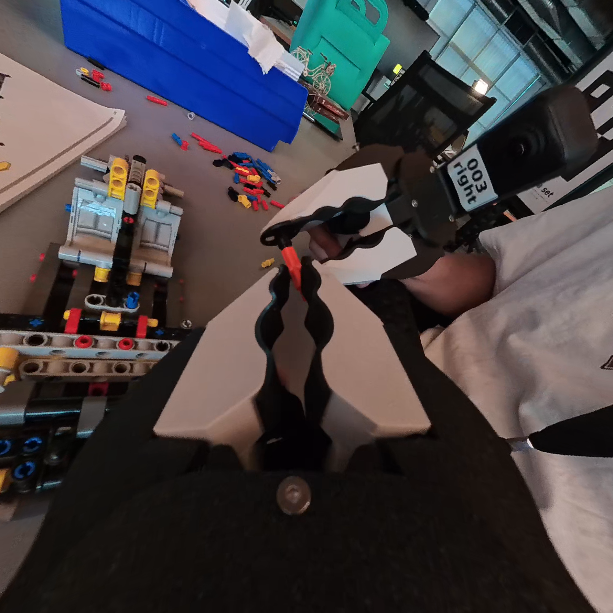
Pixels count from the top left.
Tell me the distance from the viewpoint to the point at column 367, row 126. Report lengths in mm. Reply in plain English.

The camera sees the point at column 367, row 126 at a depth of 1240 millimetres.

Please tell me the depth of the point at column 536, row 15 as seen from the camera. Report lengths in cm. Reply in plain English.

Seen from the camera, the point at column 536, row 15 lies at a depth of 410.5 centimetres.

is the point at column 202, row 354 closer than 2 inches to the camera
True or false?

False

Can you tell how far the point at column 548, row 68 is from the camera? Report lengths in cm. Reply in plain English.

Looking through the camera, the point at column 548, row 68 is about 488.7 centimetres away.

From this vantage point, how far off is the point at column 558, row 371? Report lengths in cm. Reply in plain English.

The range from the camera to the point at column 558, row 371 is 23.4 centimetres.

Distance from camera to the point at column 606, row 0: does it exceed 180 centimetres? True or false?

True

